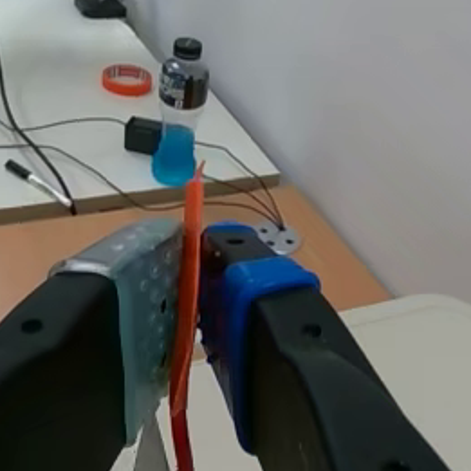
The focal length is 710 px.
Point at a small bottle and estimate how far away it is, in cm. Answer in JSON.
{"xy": [184, 82], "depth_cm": 96.8}
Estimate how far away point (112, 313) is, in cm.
10.1
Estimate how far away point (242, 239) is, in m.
0.119
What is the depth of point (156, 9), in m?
1.542
